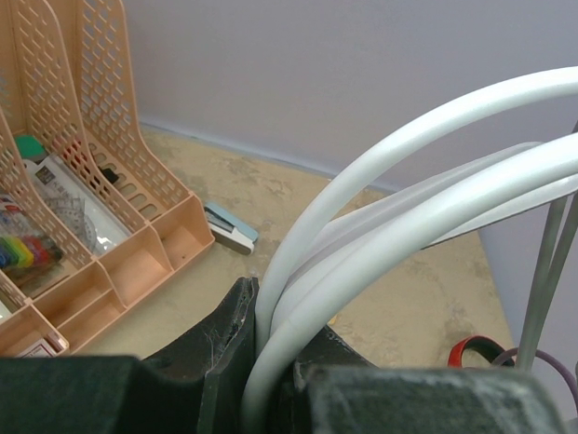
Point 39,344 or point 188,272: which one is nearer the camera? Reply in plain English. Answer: That's point 39,344.
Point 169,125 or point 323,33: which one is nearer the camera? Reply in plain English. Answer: That's point 323,33.
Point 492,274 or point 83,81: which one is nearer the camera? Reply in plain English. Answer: That's point 83,81.
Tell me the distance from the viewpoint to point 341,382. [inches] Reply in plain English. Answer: About 1.5 inches from the camera.
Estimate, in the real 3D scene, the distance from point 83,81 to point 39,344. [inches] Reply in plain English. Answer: The distance is about 14.5 inches.
